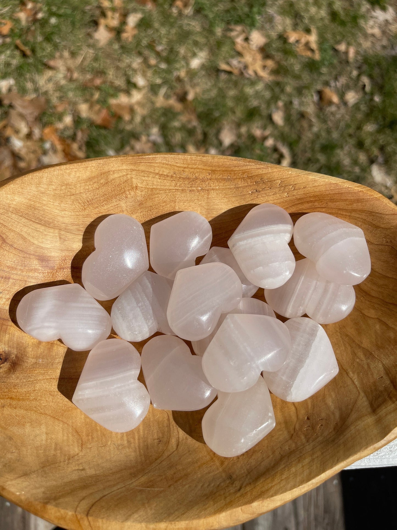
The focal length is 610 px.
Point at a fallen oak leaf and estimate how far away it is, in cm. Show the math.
Position in the image: (304, 43)
Endpoints: (287, 31), (319, 53)
Span in pixels = √((319 - 287)² + (53 - 31)²) = 39 px
Actual span ≈ 7.3 cm
Depth = focal length · actual span / span in pixels = 610 · 7.3 / 39 = 114.2 cm
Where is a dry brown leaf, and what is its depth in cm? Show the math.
Position in the image: (255, 61)
Endpoints: (235, 42), (271, 77)
Span in pixels = √((271 - 235)² + (77 - 42)²) = 50 px
Actual span ≈ 9.2 cm
Depth = focal length · actual span / span in pixels = 610 · 9.2 / 50 = 112.2 cm
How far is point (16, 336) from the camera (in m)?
0.78
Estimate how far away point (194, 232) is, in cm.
77.2
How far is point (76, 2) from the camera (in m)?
1.12
